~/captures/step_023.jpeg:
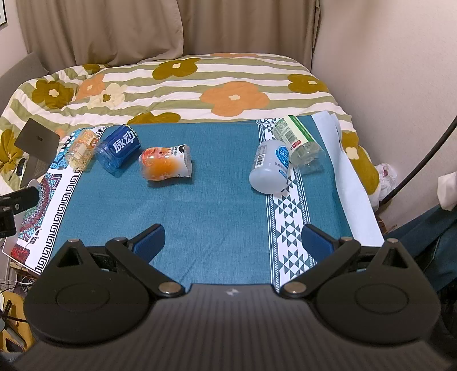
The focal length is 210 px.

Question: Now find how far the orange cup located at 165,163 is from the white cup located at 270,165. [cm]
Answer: 16.6

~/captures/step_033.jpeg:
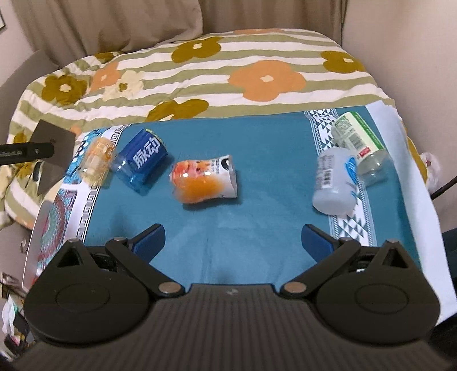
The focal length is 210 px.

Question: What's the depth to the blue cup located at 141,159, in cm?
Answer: 30.3

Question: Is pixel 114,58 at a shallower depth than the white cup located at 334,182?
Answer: No.

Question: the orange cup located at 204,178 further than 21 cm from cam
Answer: Yes.

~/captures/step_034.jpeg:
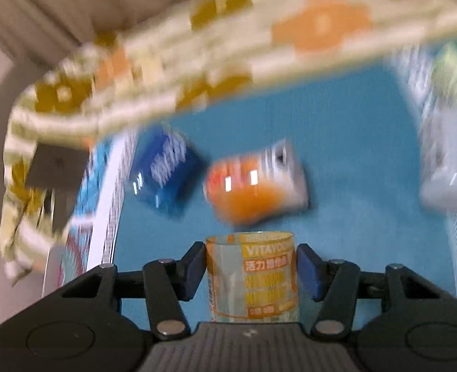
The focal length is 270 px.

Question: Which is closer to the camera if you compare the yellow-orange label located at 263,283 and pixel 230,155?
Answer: yellow-orange label located at 263,283

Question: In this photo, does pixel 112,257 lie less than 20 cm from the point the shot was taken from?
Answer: No.

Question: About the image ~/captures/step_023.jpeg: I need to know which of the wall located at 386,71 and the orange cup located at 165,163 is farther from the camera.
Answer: wall

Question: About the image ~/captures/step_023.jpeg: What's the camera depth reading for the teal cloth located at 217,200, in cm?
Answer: 35.2

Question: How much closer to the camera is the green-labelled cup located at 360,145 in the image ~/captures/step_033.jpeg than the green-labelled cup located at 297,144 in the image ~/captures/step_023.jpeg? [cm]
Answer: 9.2

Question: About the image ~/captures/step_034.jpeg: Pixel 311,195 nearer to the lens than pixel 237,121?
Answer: Yes.

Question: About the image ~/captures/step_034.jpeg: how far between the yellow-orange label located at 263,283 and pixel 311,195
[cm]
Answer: 15.3

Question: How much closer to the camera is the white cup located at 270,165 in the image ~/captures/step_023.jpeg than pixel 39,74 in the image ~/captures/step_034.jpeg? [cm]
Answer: 97.9

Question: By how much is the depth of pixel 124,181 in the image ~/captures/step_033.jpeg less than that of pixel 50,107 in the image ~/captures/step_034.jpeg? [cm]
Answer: 68.1

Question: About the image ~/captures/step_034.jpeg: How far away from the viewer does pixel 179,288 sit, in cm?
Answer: 9.8

